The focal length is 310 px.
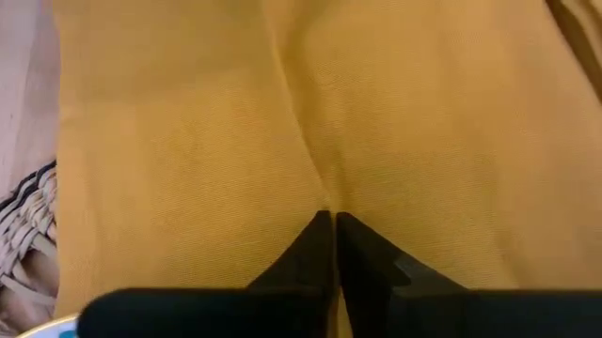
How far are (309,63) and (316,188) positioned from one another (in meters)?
0.05

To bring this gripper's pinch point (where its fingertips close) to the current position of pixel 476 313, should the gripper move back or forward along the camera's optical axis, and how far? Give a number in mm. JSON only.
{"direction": "back", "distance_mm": 75}

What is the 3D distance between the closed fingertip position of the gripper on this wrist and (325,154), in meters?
0.03

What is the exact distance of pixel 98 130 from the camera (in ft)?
0.41

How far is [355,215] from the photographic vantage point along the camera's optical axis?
0.11 meters

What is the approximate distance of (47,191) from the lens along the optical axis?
0.12m

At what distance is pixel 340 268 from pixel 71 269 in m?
0.10

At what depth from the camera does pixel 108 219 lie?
4.51 inches

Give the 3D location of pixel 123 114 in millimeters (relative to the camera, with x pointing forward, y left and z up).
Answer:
(124, 73, 23)

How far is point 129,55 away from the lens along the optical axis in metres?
0.13

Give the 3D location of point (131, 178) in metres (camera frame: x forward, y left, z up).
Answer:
(0.118, 0.066, -0.003)

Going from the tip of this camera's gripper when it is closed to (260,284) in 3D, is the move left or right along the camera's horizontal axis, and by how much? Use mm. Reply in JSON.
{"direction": "left", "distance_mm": 18}

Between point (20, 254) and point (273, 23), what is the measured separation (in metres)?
0.14

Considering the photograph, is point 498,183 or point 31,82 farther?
point 31,82

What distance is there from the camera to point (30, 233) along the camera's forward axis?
4.66 inches

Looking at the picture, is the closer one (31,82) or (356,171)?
(356,171)

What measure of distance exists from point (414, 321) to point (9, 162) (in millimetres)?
163

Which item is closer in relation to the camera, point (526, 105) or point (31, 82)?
point (526, 105)

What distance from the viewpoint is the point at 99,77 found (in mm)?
128

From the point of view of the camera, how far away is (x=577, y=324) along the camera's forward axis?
0.114ft

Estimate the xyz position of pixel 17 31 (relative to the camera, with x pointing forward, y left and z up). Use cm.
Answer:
(14.0, 13.1, 6.5)

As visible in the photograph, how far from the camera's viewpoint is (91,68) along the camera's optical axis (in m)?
0.13

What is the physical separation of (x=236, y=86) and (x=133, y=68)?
4.6 centimetres

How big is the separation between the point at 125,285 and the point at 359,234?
0.09 meters

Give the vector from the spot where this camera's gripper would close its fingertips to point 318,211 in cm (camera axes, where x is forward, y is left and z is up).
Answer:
(-0.4, 0.5, 0.4)
